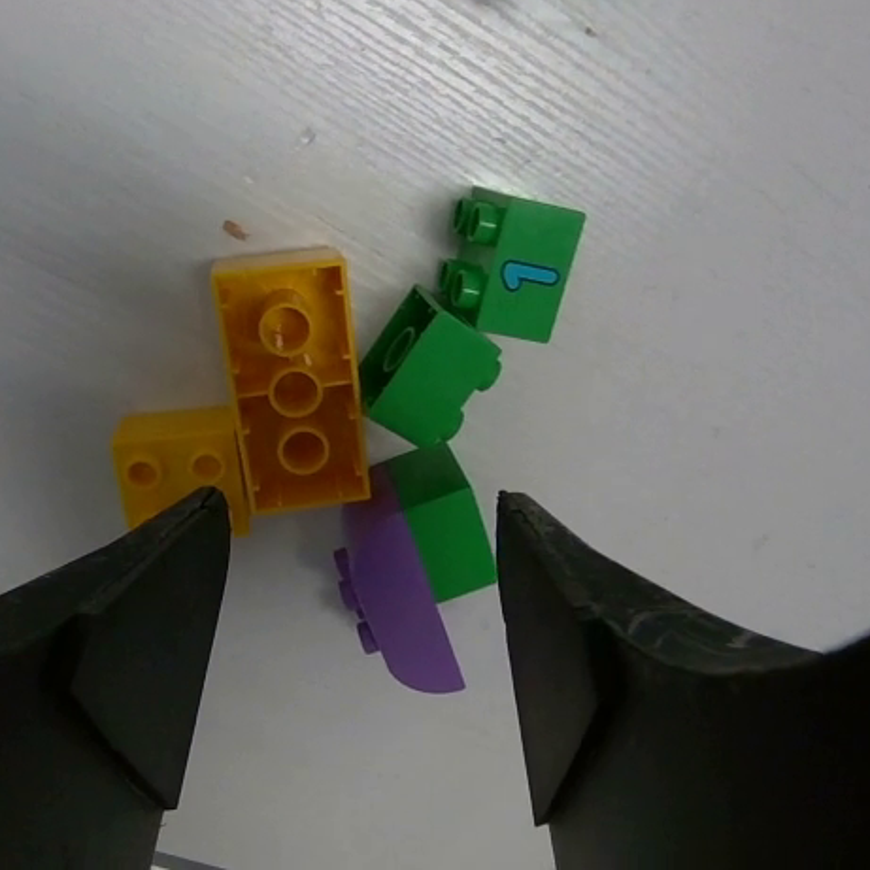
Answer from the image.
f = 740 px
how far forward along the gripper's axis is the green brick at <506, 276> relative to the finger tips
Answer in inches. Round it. 2
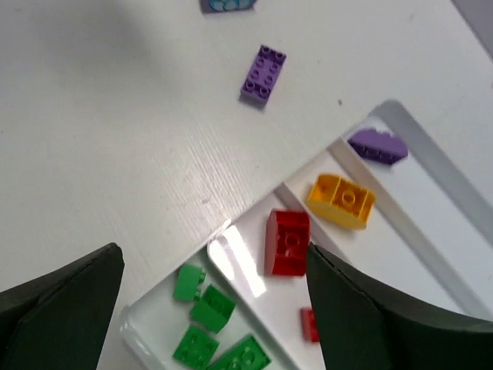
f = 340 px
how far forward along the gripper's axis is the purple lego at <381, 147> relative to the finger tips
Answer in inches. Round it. 8
